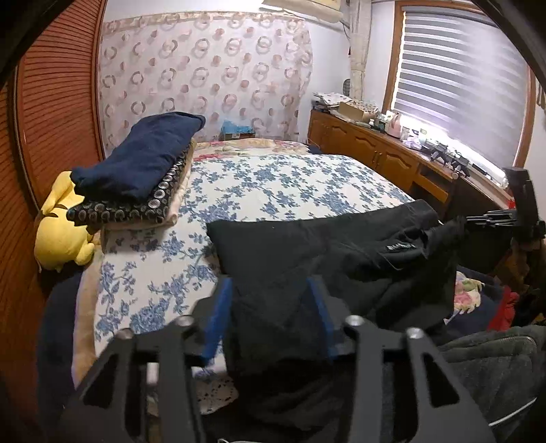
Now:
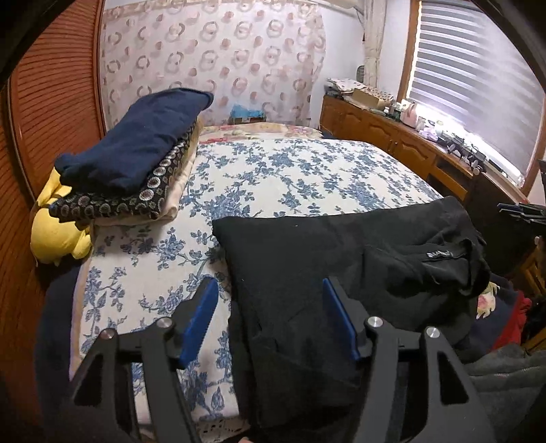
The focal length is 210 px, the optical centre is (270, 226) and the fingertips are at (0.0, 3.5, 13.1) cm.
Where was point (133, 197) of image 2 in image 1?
[143, 205]
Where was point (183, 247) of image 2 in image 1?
[183, 246]
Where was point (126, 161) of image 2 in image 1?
[136, 176]
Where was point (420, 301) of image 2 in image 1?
[381, 286]
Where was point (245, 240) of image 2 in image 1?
[231, 237]
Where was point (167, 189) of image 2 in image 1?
[170, 199]
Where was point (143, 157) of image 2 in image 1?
[149, 173]
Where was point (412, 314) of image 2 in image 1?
[374, 297]
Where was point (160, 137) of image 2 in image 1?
[162, 157]
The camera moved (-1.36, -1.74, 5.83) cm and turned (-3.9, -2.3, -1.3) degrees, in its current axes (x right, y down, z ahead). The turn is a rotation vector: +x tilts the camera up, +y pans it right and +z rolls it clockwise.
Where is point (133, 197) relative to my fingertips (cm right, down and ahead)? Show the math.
Same point in image 1: (143, 205)
Lens distortion: noticeable, but triangulation still works here
Corrected for the turn = (143, 205) rotated by (3.9, 2.3, 1.3) degrees = (154, 188)
Parallax in x = 154 − 133 = 21 px
Pixels from centre = 154 − 270 = -116 px
Depth = (focal length × move right − pixels from centre × move ahead) / parallax = (210 × (-1.36) − (-116) × 5.83) / 21 = (-285.6 − (-676.28)) / 21 = 390.68 / 21 = 18.6 cm
Right of the camera ≈ -14.5 cm
Down from the camera ≈ -3.1 cm
Offset = (right, down, depth) − fingertips = (-14.5, -3.1, 18.6) − (0.0, 3.5, 13.1) = (-14.5, -6.6, 5.5) cm
Between the fingers? no
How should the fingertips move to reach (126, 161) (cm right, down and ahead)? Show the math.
Same point in image 1: (136, 176)
Lens distortion: too large to triangulate
Depth ≈ 18.3 cm
Right of the camera ≈ -16.0 cm
Down from the camera ≈ -7.2 cm
Offset = (right, down, depth) − fingertips = (-16.0, -7.2, 18.3) − (0.0, 3.5, 13.1) = (-16.0, -10.7, 5.2) cm
Between the fingers? no
